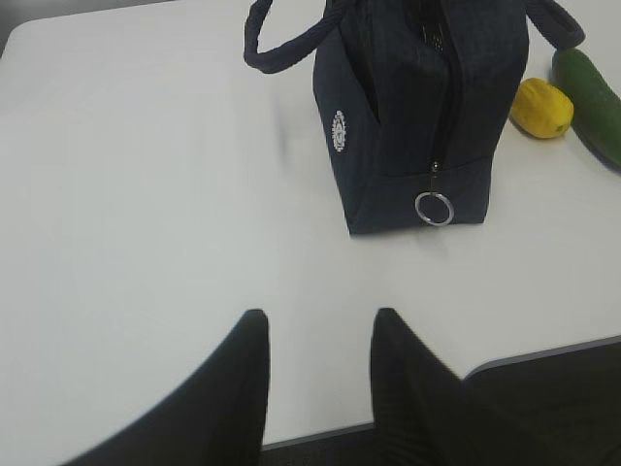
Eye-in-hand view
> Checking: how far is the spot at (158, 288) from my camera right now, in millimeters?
Roughly 381 mm.
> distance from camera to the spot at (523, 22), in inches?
Roughly 10.7 in.
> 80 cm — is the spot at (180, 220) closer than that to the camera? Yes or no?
Yes.
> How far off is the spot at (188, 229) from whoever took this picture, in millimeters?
Roughly 415 mm.
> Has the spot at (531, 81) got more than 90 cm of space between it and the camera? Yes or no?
No.
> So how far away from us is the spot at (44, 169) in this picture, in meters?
Roughly 0.463 m.
